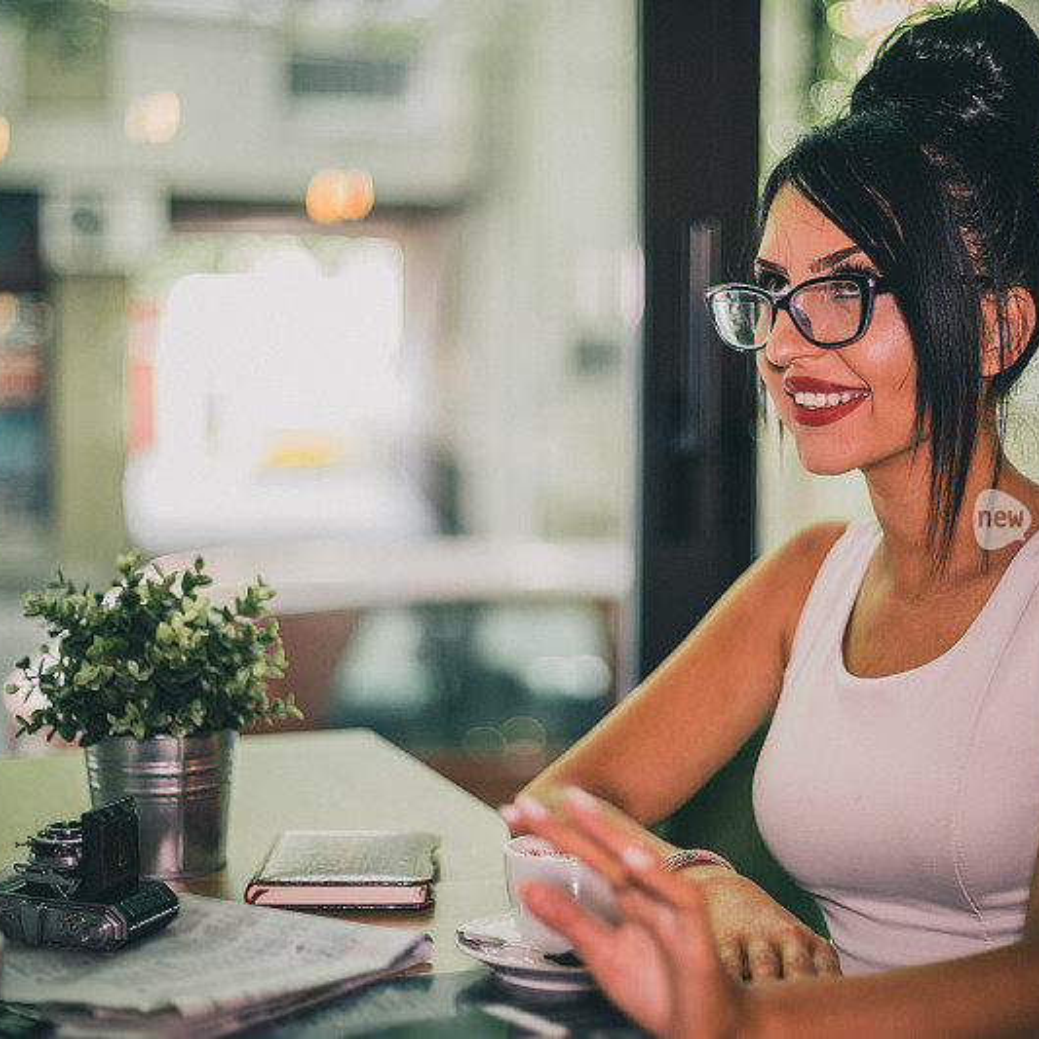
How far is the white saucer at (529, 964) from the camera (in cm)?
111.0
